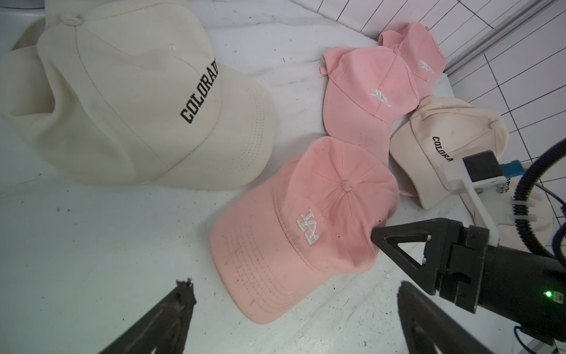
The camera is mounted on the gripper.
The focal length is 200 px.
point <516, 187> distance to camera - 18.2 centimetres
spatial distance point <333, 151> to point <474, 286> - 17.8 centimetres
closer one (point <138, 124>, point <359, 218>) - point <138, 124>
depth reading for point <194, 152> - 23.1 centimetres
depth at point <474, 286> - 15.8 centimetres
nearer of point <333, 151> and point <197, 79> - point <197, 79>
